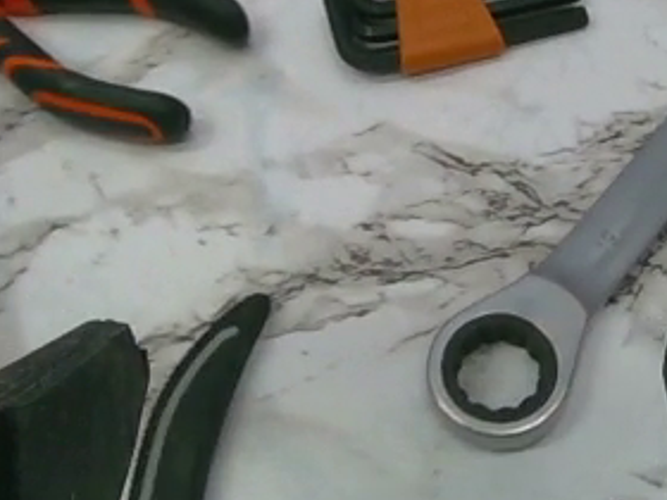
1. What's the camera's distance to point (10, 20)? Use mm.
It's about 323mm away.
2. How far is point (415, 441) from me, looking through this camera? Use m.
Somewhere near 0.234m.
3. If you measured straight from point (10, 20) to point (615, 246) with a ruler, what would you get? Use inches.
Approximately 8.4in.
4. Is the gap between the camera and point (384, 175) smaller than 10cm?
no
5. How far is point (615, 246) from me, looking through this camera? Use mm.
About 242mm.
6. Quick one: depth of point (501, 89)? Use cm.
27.8cm, roughly.
